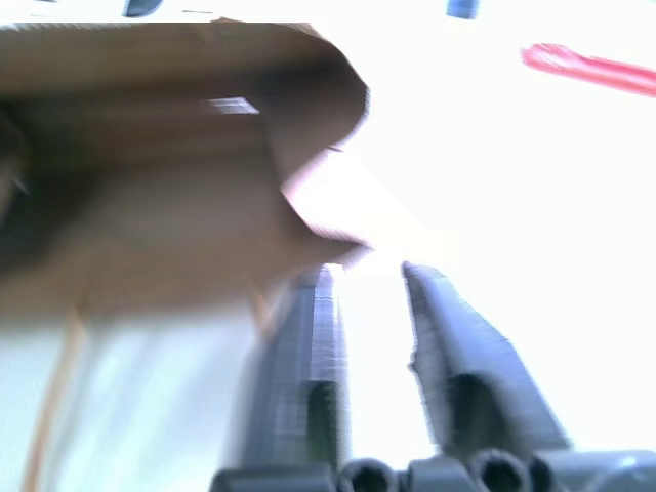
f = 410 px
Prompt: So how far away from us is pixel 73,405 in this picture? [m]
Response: 0.14

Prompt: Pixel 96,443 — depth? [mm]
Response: 137

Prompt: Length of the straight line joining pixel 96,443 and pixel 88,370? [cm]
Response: 3

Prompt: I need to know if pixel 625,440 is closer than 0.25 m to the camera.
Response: yes

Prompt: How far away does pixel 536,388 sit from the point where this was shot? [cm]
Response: 6

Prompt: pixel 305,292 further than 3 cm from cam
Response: yes

